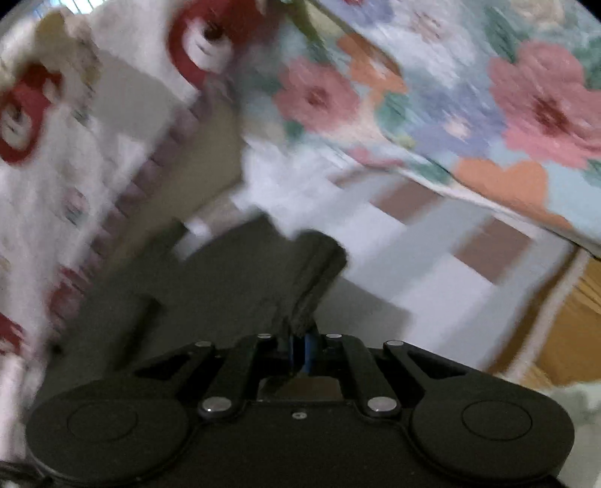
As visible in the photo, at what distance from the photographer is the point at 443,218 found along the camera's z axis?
0.250 meters

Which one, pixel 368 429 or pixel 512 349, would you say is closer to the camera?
pixel 368 429

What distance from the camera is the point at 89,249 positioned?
471mm

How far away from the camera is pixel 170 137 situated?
0.424 meters

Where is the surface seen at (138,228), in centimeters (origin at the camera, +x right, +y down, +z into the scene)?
(-32.7, -5.9, 50.5)

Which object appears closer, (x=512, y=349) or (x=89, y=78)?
(x=512, y=349)

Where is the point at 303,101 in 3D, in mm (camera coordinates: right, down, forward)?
(10, -286, 459)

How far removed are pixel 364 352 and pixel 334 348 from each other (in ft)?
0.045

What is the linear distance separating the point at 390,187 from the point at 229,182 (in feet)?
1.106

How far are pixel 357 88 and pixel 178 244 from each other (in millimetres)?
427

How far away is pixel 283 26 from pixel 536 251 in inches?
19.90

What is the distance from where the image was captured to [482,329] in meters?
0.162

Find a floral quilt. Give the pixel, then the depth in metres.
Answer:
(469,94), 0.262 metres

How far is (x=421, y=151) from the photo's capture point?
1.023ft

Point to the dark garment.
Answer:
[311,270]

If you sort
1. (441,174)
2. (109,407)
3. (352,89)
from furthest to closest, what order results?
(352,89) > (441,174) > (109,407)

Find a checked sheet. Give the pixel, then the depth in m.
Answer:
[413, 240], 0.252 m

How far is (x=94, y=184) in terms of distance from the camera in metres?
0.420

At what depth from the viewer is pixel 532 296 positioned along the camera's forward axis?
152 millimetres

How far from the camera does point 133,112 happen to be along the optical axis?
1.259 ft
